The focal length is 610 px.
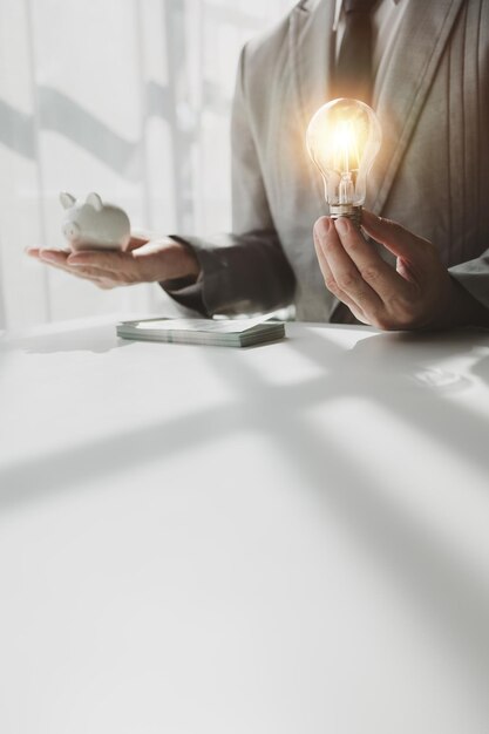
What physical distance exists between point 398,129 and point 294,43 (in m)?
0.23

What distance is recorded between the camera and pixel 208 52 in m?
1.65

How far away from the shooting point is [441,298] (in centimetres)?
58

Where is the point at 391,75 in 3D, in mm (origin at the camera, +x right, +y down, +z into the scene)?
(180, -359, 748)

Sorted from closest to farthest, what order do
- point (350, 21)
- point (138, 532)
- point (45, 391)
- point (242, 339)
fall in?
point (138, 532)
point (45, 391)
point (242, 339)
point (350, 21)

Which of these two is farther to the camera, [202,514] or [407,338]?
[407,338]

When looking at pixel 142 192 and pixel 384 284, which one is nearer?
pixel 384 284

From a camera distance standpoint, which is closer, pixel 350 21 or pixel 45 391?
pixel 45 391

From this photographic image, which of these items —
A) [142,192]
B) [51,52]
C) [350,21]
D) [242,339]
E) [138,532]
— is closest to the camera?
[138,532]

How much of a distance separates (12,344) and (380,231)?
1.30ft

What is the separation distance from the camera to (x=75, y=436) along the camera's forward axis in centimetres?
35

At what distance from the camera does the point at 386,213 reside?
2.64 ft

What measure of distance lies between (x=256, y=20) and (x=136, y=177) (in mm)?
651

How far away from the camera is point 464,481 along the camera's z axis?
0.27 metres

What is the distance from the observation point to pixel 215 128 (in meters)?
1.70

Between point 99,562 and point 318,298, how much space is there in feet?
2.42

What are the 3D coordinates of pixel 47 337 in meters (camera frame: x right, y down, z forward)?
(-0.22, -0.03, 0.69)

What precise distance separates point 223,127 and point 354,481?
5.31 feet

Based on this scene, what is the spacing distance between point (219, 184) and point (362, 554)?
1638 mm

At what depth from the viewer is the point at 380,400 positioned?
15.7 inches

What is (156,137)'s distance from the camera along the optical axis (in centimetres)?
154

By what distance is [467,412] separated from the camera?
36 centimetres

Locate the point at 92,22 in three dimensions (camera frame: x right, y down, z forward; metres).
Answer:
(-0.33, -0.75, 1.33)
